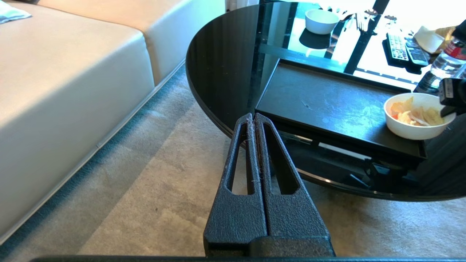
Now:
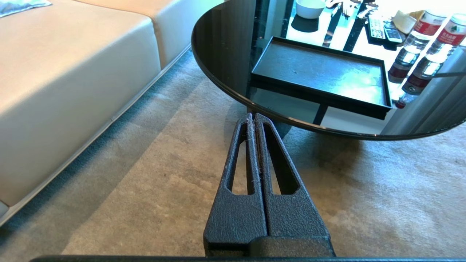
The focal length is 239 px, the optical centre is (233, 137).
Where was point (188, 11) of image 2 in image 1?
[185, 21]
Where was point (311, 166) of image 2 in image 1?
[320, 199]
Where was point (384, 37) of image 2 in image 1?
[407, 58]
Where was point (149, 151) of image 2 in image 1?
[139, 180]
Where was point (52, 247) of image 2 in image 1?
out of view
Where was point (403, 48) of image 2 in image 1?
[429, 71]
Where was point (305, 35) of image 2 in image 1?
[316, 55]
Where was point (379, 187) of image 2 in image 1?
[397, 226]
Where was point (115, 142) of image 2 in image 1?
[103, 168]
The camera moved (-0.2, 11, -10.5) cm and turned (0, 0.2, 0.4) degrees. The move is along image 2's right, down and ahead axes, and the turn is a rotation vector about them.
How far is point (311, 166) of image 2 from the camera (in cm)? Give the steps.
Match in image 1: (320, 199)
Lens distortion: small
Corrected for the turn = (320, 199) rotated by (0, -0.2, -0.4) degrees = (319, 198)
Shift in y = 198 - 166 = 32 px
Pixels from centre = 198 - 137 = 61 px
Depth = (focal length * move down - pixels from centre * move ahead) / shift = (239 * 11 - 61 * (-10.5)) / 32 = (2629 - (-640.5)) / 32 = 3269.5 / 32 = 102.2 cm
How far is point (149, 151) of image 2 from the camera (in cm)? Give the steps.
Match in image 1: (139, 180)
Lens distortion: small
Corrected for the turn = (139, 180) rotated by (0, -0.2, -0.4) degrees = (138, 181)
Shift in y = 181 - 151 = 30 px
Pixels from centre = 181 - 137 = 44 px
Depth = (focal length * move down - pixels from centre * move ahead) / shift = (239 * 11 - 44 * (-10.5)) / 30 = (2629 - (-462)) / 30 = 3091 / 30 = 103.0 cm
